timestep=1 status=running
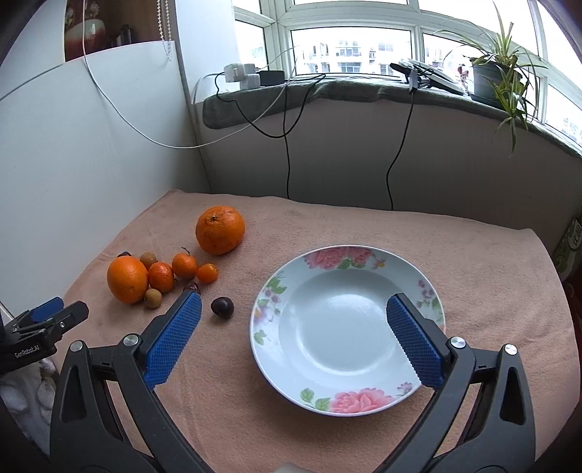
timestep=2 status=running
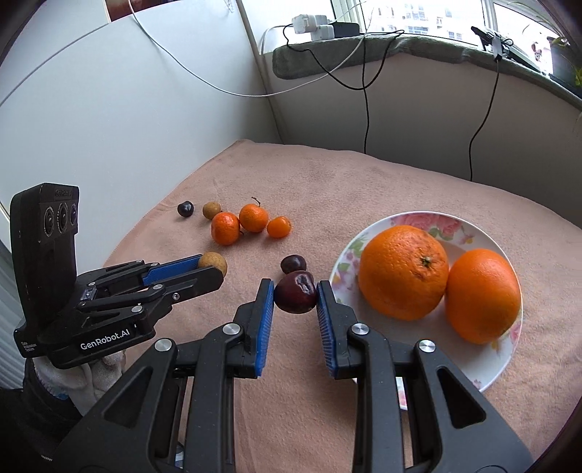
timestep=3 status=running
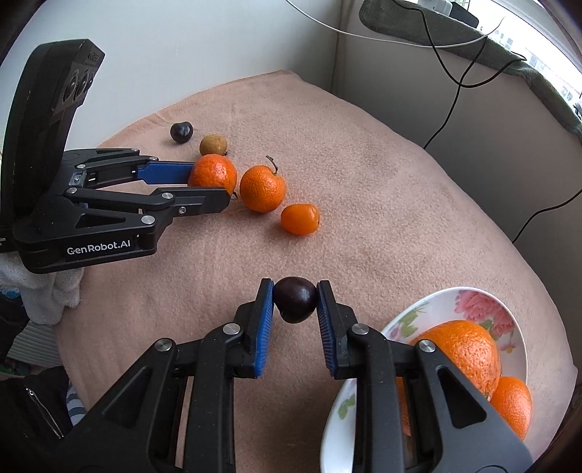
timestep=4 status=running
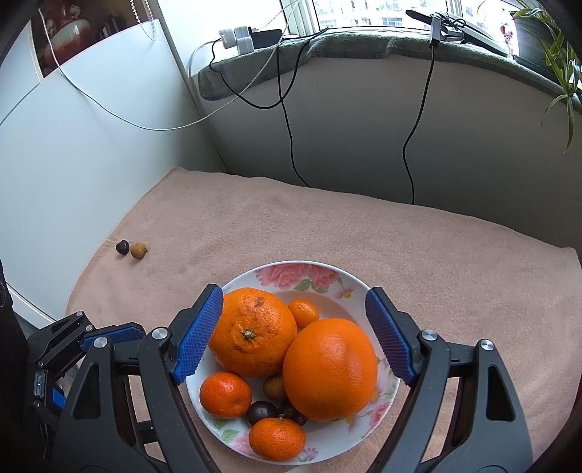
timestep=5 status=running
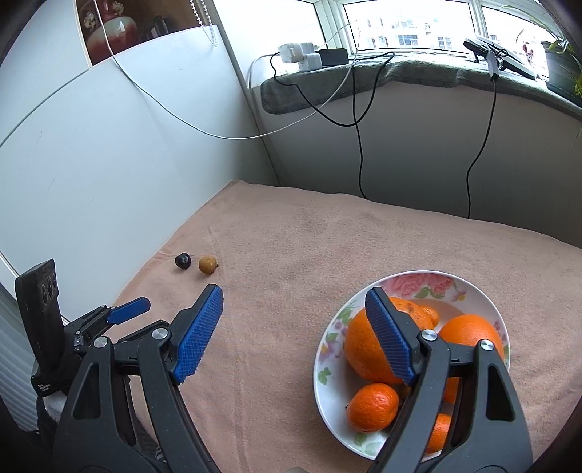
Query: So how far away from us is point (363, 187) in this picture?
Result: ~47.7 centimeters
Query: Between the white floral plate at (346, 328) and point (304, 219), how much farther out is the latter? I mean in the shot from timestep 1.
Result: ~14.7 centimeters
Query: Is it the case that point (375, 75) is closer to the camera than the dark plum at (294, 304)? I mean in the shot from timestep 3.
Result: nope
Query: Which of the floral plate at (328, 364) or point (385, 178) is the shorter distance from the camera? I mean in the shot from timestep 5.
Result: the floral plate at (328, 364)
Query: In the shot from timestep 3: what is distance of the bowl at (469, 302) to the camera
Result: ~11.4 centimeters
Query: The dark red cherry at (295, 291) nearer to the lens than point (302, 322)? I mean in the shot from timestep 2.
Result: yep
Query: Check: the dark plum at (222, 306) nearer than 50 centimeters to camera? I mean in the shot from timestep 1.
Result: yep
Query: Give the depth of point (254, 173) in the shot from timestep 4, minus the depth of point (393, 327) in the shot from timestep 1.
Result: 48.5 centimeters
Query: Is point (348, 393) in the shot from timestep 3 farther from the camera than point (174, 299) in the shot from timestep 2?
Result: nope
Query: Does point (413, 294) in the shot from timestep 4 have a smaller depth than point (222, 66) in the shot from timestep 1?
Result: yep
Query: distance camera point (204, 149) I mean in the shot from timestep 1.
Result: ~56.2 centimeters
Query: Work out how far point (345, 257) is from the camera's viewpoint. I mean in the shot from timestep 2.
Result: ~18.8 centimeters
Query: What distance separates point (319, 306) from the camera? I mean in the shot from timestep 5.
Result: ~23.5 centimeters
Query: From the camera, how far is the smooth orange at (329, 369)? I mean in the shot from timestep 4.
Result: ~10.6 centimeters
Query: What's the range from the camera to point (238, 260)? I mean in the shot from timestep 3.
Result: ~15.7 centimeters
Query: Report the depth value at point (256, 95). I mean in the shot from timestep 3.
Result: ~28.1 centimeters
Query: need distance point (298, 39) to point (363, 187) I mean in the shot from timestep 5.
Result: ~64.3 centimeters
